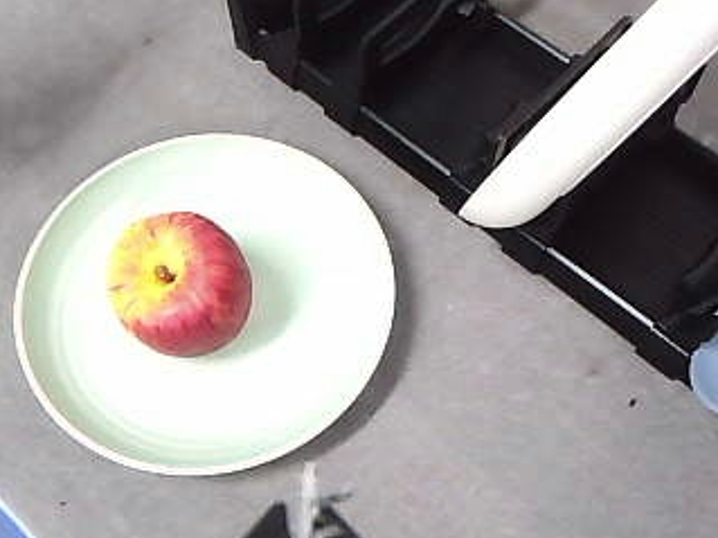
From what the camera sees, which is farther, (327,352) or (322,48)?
(322,48)

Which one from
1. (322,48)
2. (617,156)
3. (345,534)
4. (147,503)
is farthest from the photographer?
(322,48)

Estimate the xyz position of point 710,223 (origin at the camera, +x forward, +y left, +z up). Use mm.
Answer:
(557, -187, 23)

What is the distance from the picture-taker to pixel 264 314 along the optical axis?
54.1cm

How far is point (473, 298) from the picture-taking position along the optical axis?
1.794 feet

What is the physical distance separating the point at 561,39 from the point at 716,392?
255 mm

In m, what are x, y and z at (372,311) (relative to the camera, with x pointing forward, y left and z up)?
(0.526, -0.007, -0.022)

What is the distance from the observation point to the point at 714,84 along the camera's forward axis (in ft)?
1.992

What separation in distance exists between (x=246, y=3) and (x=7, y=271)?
0.204m

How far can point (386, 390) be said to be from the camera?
1.717ft

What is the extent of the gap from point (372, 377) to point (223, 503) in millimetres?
100

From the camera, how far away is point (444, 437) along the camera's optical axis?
510mm

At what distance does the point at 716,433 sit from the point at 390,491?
163 millimetres

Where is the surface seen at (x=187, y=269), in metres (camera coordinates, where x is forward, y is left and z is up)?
(0.485, 0.082, 0.000)

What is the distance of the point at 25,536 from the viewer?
19.33 inches

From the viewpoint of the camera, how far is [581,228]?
55.8cm

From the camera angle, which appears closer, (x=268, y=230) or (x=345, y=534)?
(x=345, y=534)

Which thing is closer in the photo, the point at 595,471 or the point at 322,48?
the point at 595,471

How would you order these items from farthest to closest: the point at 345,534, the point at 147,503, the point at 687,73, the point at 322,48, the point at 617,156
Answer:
the point at 322,48 → the point at 617,156 → the point at 147,503 → the point at 687,73 → the point at 345,534

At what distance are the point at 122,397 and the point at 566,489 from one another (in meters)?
0.227

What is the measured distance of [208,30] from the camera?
25.09 inches

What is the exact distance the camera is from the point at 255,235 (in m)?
0.563

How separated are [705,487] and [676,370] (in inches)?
2.31
